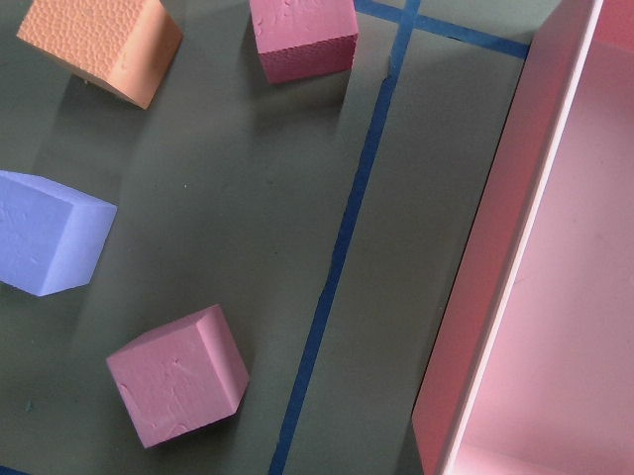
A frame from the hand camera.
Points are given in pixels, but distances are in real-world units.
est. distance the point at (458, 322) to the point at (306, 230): 11.9 cm.
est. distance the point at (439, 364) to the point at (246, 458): 15.6 cm.
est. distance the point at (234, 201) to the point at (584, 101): 25.7 cm.
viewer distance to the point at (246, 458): 33.2 cm.
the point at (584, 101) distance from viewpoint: 32.1 cm.
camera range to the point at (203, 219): 32.8 cm.
